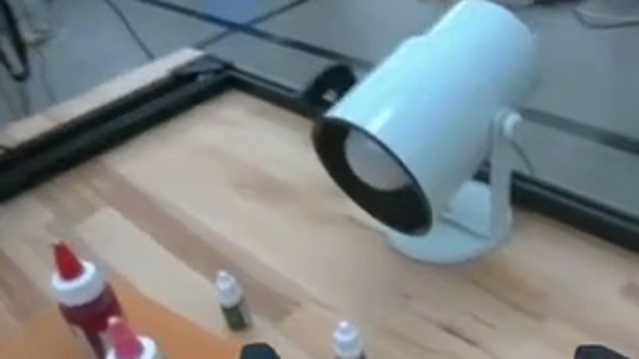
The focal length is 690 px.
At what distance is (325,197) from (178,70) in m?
0.362

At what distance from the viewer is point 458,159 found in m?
0.464

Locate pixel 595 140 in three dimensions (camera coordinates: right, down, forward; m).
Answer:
(0.897, -0.125, 2.185)

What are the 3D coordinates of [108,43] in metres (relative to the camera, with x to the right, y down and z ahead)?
(-0.998, -0.636, 3.417)

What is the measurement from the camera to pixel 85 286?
43.0 cm

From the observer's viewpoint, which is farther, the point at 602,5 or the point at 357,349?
the point at 602,5

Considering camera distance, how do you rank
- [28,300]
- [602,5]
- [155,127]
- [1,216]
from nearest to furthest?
[28,300] < [1,216] < [155,127] < [602,5]

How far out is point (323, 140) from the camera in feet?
1.633

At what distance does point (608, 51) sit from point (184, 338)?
2.625m

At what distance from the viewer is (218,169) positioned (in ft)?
2.338

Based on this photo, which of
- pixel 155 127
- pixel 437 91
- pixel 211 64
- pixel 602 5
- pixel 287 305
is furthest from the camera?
pixel 602 5

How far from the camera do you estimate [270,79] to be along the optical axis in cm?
83.0

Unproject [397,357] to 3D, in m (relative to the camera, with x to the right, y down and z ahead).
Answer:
(0.053, 0.122, 0.455)

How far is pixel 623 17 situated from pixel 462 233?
2.718 metres

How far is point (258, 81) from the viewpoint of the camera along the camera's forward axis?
2.768ft

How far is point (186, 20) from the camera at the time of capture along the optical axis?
3.524 m

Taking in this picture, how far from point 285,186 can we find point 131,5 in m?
3.445

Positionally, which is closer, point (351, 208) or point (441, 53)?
point (441, 53)

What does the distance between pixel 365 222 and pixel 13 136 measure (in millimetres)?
485

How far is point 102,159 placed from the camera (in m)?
0.780

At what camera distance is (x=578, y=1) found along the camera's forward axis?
3.105 meters

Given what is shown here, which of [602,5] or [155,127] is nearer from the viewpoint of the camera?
[155,127]

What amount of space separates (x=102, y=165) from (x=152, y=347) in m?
0.438
